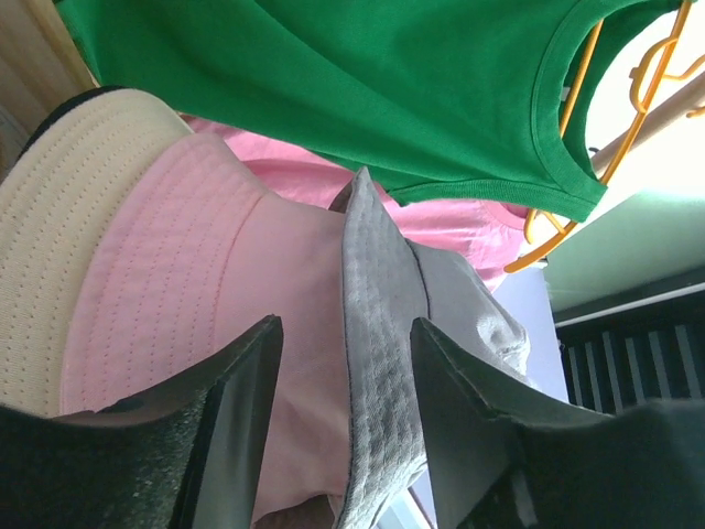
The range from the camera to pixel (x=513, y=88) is 344 mm.
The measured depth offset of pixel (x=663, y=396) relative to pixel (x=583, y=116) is 1796 mm.
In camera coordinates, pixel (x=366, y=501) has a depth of 125 mm.
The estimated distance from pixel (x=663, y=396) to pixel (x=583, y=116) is 2402 mm.
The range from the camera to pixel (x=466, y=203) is 515 mm.
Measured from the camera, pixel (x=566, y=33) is 324 mm away.
